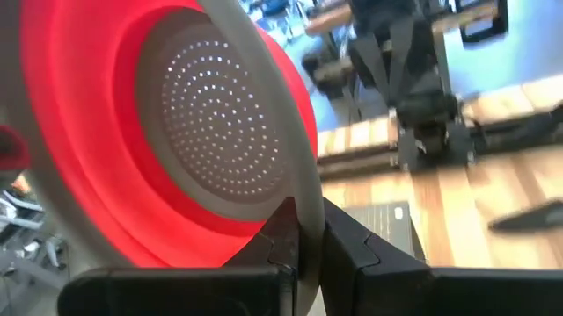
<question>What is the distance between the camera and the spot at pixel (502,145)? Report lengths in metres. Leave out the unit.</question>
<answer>0.475</answer>
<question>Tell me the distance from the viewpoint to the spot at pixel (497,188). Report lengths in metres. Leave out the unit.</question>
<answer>0.443</answer>
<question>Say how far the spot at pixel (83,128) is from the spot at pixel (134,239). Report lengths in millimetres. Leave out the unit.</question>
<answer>66</answer>
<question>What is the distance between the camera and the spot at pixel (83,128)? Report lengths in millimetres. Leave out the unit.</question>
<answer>152</answer>
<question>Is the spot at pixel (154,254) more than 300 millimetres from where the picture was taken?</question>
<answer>No</answer>
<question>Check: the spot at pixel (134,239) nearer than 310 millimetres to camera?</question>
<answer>Yes</answer>
